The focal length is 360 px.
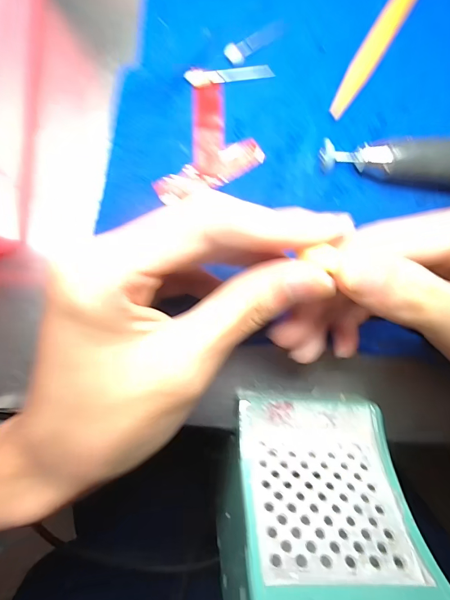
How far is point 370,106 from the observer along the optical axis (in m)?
0.205

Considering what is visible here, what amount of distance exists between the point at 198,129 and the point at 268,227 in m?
0.105

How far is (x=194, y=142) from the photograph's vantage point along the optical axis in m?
0.192

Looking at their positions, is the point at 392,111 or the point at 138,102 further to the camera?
the point at 392,111

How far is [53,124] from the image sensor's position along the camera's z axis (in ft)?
0.653

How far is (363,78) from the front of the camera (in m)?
0.202

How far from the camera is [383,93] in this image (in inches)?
8.14

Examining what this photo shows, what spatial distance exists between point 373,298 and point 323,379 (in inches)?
3.70

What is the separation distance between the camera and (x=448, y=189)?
195 mm

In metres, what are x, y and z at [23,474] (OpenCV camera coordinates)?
(-0.072, 0.063, 0.130)

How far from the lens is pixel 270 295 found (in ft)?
0.405

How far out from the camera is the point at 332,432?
185mm

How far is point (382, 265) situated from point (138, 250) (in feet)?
0.264

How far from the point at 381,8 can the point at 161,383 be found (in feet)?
0.781

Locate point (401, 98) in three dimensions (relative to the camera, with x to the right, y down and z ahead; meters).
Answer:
(0.102, -0.117, 0.208)

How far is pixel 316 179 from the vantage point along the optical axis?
0.199m

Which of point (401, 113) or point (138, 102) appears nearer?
point (138, 102)

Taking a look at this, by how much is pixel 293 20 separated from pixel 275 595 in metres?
0.275

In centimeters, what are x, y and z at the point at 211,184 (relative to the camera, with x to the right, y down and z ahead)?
(-0.7, -6.2, 19.3)

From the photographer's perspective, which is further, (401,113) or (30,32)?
(401,113)

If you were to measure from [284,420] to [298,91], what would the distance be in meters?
0.178
